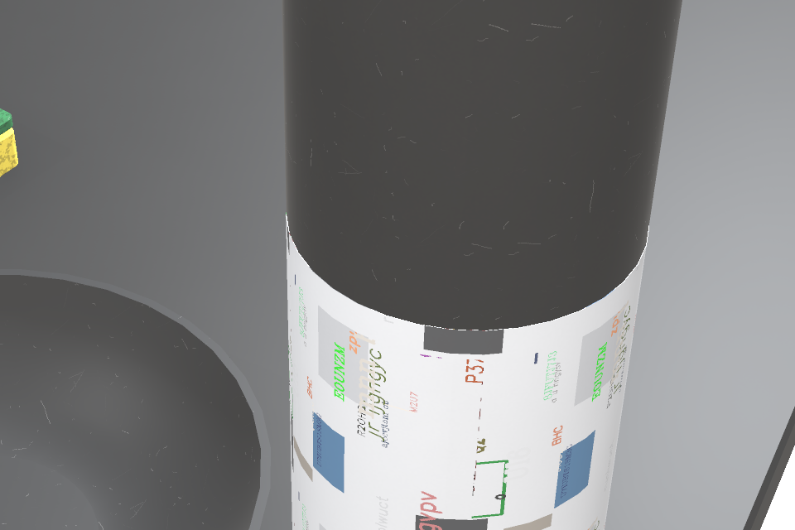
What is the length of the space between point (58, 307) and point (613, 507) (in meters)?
0.194

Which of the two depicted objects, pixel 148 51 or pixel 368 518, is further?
pixel 148 51

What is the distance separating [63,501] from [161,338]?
6.1 centimetres

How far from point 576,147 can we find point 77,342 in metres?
0.265

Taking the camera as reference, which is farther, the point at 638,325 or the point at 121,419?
the point at 638,325

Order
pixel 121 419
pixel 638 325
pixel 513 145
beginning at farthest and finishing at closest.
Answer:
pixel 638 325 → pixel 121 419 → pixel 513 145

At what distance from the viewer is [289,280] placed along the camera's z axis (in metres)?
0.428

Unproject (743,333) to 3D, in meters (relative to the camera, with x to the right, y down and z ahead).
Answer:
(0.124, 0.024, 0.627)

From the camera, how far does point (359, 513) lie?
0.442 meters

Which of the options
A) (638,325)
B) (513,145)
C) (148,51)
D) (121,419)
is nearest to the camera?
(513,145)

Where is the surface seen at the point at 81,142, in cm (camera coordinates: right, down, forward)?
(-12.8, -5.0, 70.7)

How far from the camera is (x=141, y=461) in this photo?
0.559 m

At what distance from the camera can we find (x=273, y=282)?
2.108ft

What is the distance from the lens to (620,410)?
449 mm

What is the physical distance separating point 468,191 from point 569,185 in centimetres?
2.2

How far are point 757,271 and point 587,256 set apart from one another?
0.282 meters

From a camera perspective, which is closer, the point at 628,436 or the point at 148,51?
the point at 628,436

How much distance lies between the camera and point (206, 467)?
1.784ft

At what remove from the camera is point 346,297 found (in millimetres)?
400

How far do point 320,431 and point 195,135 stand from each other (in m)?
0.298

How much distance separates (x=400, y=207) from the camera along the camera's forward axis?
14.74 inches

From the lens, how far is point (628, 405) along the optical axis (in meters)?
0.597

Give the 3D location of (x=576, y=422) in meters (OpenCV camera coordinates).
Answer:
(0.043, 0.038, 0.424)
